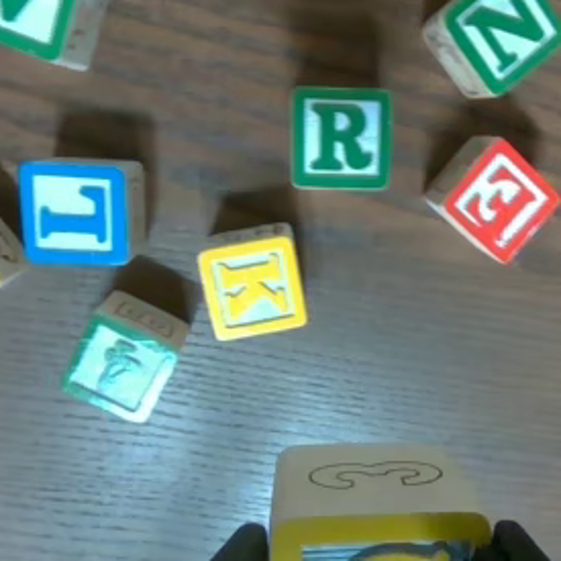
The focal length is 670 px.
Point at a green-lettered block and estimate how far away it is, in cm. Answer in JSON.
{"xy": [341, 115], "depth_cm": 19.9}
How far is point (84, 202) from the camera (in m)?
0.198
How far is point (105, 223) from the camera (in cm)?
20.0
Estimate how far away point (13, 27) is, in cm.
18.2
